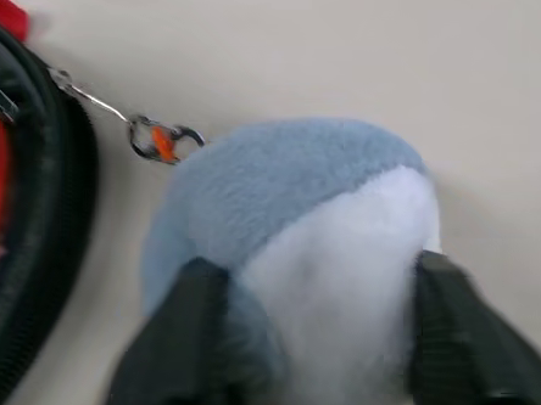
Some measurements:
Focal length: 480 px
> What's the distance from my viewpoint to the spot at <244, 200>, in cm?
Somewhere near 8.4cm.
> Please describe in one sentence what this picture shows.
A rounded blue-grey and white plush item lies between two dark gripper fingers on a pale surface, beside a metal link and a black and red item with a zipper-like edge.
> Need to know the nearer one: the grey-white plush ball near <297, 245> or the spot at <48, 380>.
The grey-white plush ball near <297, 245> is nearer the lens.
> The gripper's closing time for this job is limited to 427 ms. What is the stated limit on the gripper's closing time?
427 ms
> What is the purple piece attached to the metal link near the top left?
The piece is orange, not purple.
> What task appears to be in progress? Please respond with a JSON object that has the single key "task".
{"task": "grasping a soft plush item with a gripper"}
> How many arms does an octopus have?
Eight arms
